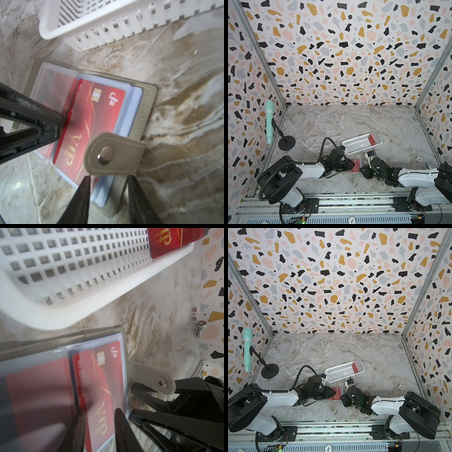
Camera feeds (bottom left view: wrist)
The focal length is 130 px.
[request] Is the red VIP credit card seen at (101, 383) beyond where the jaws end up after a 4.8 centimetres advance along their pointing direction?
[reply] No
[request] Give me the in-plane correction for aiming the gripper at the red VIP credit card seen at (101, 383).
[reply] 0.1 centimetres right / 0.6 centimetres up
